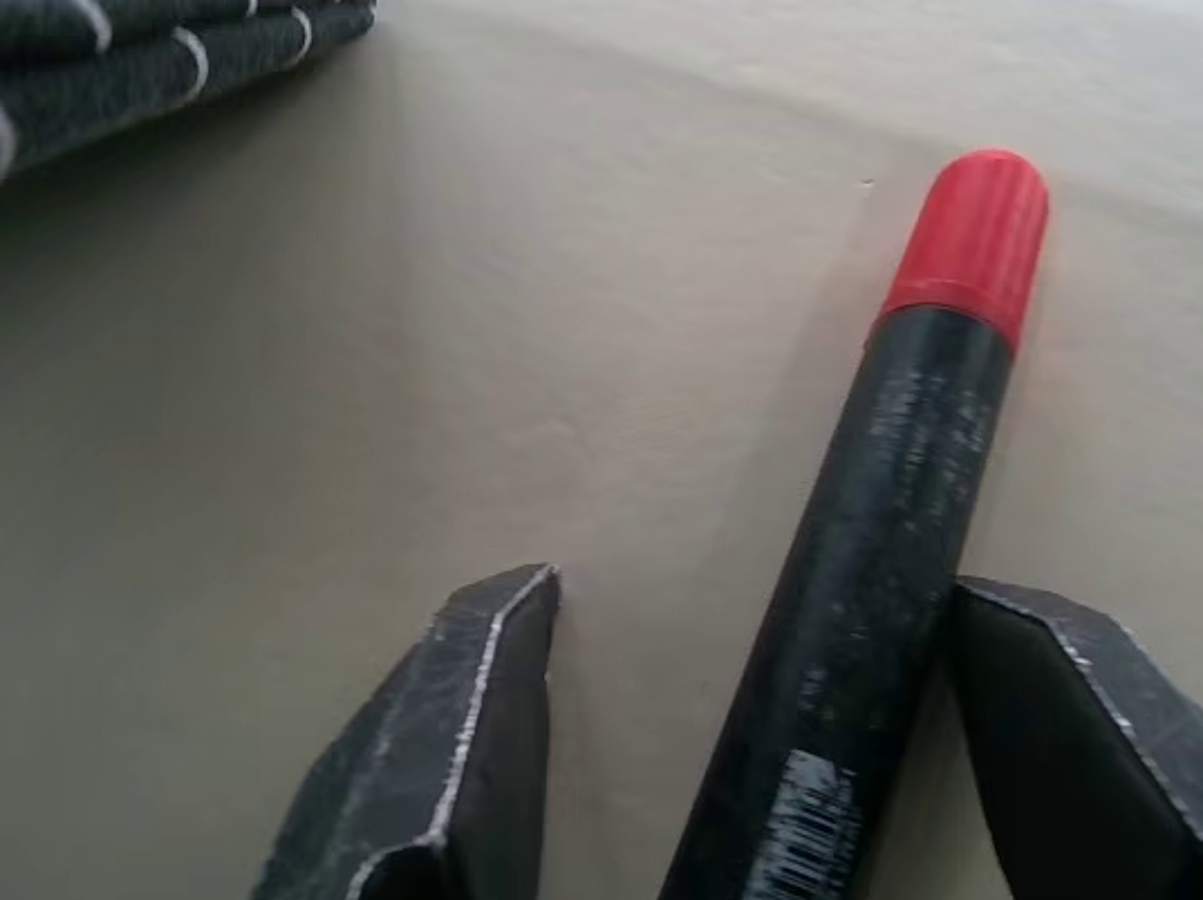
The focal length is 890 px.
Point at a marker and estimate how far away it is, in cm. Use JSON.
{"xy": [803, 771], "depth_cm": 7.9}
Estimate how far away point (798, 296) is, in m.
0.120
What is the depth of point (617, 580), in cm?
10.3
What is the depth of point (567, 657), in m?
0.099
